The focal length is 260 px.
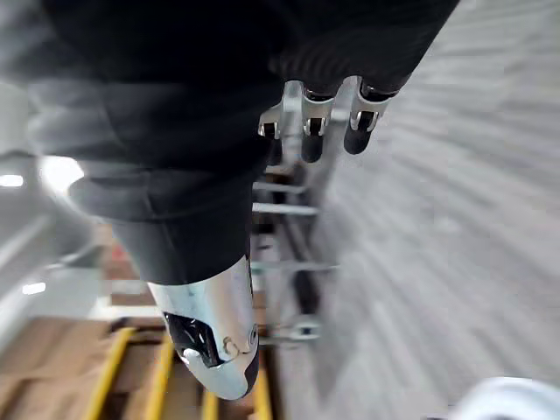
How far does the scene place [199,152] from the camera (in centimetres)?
5.7

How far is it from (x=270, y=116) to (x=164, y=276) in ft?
0.26

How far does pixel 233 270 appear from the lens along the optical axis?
0.08m

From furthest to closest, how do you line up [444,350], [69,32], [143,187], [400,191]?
[400,191]
[444,350]
[143,187]
[69,32]

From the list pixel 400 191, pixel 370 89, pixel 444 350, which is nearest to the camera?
pixel 370 89

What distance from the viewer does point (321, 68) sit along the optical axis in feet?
0.21

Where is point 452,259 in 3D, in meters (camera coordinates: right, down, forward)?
(0.506, 0.110, 0.764)

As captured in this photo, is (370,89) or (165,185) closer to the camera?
(165,185)

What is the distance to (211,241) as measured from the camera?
72 millimetres

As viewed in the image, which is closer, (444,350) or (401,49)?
(401,49)

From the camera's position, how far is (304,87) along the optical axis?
0.14 metres

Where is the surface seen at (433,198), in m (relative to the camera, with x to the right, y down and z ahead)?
(0.494, -0.071, 0.836)

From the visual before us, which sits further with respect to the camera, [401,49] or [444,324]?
[444,324]

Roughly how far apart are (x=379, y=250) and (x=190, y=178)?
1069 mm

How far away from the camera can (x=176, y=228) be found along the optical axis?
0.07 m

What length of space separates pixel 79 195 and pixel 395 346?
1077mm

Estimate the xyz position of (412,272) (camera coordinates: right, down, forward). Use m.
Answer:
(0.455, 0.171, 0.886)

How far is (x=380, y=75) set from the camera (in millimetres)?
72

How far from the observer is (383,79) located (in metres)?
0.08

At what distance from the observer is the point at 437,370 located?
2.558 ft

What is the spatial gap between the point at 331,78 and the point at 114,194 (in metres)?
0.06

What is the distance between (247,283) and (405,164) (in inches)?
39.20

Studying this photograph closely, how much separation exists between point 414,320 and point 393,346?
0.464 ft
